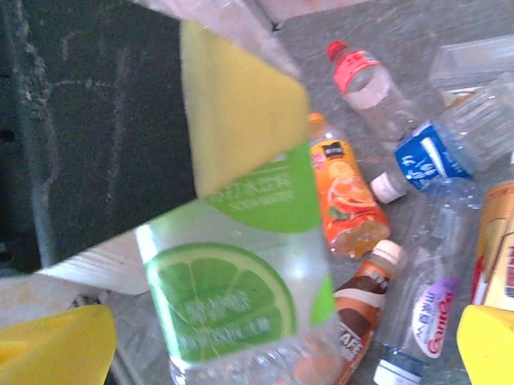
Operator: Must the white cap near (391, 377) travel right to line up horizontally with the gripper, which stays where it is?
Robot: no
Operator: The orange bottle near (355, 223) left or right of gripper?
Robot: right
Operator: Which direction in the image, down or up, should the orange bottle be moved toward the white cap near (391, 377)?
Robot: down
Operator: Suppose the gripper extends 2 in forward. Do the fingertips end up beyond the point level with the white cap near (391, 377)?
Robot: no
